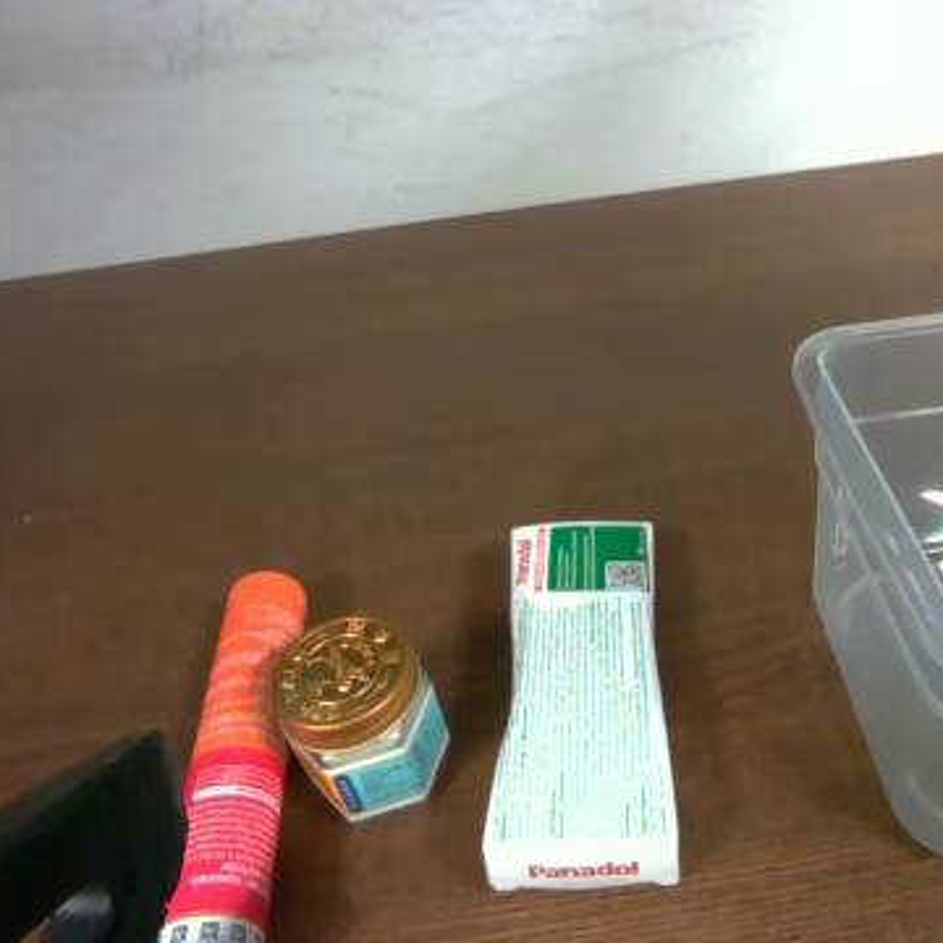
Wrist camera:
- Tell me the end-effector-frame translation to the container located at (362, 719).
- Left: 6.4 cm; down: 8.9 cm; forward: 10.6 cm
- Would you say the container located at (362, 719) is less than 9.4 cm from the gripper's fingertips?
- No
